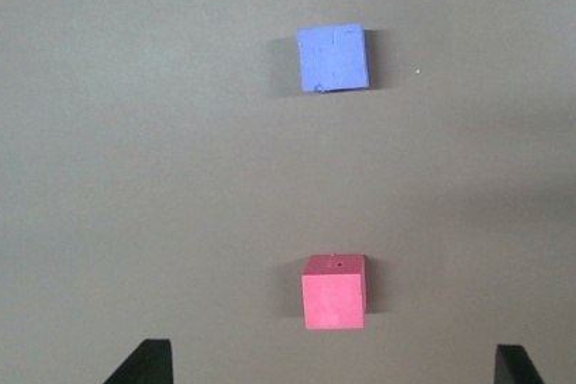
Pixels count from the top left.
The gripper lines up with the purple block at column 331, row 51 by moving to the left.
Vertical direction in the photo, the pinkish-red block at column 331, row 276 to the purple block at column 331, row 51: up.
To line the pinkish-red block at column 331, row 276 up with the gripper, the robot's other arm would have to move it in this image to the right.
